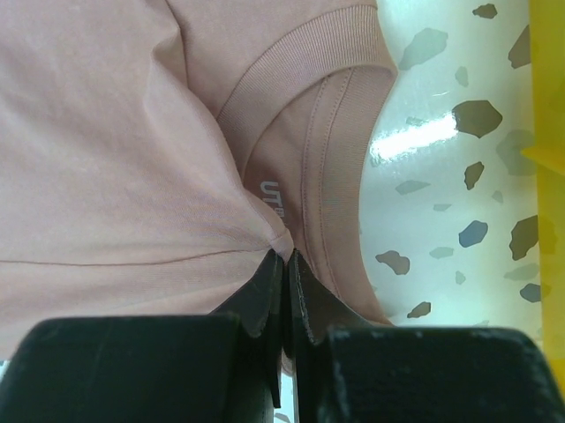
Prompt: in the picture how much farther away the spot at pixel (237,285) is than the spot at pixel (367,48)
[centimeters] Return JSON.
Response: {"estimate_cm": 4.3}

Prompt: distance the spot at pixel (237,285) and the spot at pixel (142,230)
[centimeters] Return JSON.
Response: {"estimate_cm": 5.6}

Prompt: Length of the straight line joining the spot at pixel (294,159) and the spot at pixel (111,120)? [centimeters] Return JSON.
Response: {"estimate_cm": 8.8}

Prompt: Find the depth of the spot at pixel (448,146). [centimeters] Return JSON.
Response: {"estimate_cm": 15.6}

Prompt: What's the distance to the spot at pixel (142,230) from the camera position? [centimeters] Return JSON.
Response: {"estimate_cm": 17.5}

